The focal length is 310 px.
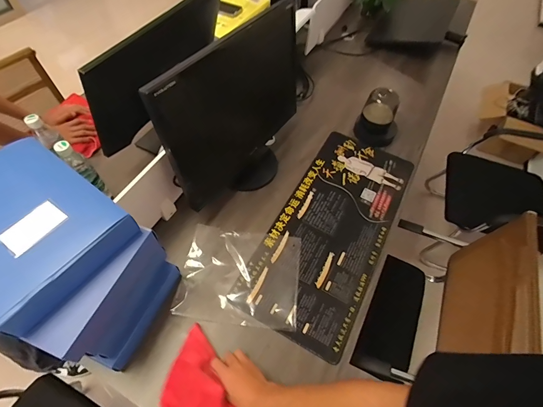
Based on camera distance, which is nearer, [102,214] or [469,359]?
[469,359]

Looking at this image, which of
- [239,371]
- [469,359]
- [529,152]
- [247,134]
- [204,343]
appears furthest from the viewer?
[529,152]

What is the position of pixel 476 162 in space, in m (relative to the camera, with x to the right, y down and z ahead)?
(0.964, -0.194, 1.436)

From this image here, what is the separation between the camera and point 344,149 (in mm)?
1016

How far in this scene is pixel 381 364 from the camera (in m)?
0.805

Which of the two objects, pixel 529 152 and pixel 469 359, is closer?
pixel 469 359

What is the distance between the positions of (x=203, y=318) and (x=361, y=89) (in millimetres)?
1105

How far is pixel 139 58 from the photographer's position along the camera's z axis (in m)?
0.891

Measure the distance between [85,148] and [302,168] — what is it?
692 millimetres

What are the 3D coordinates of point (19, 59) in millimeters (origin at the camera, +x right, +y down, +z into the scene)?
(-871, -499, 1059)

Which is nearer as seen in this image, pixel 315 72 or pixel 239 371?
pixel 239 371

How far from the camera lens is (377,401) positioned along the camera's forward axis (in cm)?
39.7

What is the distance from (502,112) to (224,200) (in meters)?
1.739

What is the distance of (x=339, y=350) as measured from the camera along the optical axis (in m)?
0.682

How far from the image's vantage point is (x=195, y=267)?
2.508 feet

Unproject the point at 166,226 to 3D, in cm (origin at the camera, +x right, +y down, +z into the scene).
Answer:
(-29.3, 6.4, 85.3)

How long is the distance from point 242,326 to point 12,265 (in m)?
0.447

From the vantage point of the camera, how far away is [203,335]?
2.207 ft

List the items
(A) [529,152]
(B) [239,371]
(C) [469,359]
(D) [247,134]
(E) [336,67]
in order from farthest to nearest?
(A) [529,152], (E) [336,67], (D) [247,134], (B) [239,371], (C) [469,359]

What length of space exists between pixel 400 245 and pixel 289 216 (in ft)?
2.959

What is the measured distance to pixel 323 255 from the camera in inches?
31.58

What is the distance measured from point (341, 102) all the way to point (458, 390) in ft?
3.972

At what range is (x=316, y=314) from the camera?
2.380ft
